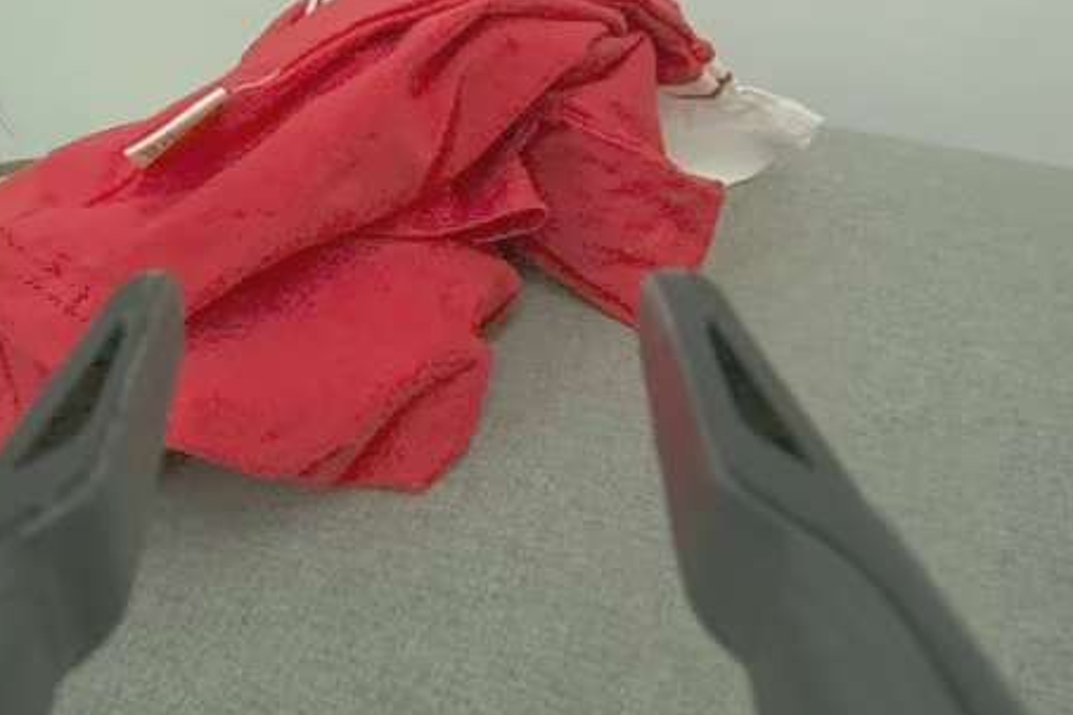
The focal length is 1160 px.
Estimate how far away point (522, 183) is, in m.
0.33
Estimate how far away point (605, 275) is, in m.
0.35
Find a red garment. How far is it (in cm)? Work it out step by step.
Pixel: (420, 136)
Opposite edges: (208, 90), (451, 463)
Span in the image = √((451 - 208)² + (463 - 90)²) = 445 px
Real span ≈ 11.4 cm
Distance = focal length · real span / span in the image = 1160 · 11.4 / 445 = 29.7 cm
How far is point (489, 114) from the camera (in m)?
0.32
